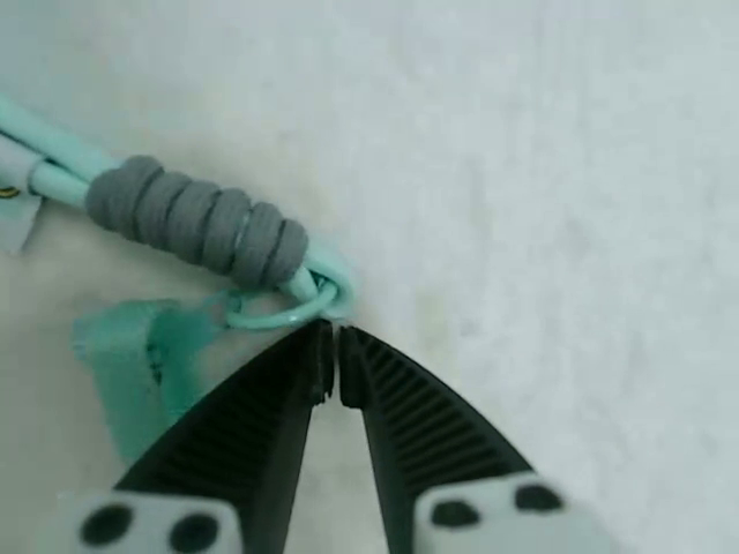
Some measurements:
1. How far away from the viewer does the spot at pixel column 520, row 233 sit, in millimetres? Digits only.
146
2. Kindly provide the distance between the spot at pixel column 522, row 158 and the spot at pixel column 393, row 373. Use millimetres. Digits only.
70
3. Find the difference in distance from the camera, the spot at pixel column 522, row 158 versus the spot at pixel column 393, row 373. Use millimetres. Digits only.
28
